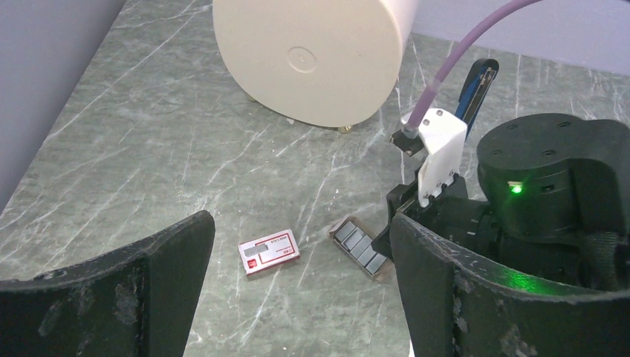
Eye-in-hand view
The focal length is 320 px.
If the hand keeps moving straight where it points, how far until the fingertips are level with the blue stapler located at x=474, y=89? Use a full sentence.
Looking down the gripper's axis, the fingertips are behind the blue stapler located at x=474, y=89 by 28.7 centimeters.
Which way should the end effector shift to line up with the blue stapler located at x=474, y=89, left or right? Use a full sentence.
The blue stapler located at x=474, y=89 lies to the gripper's right.
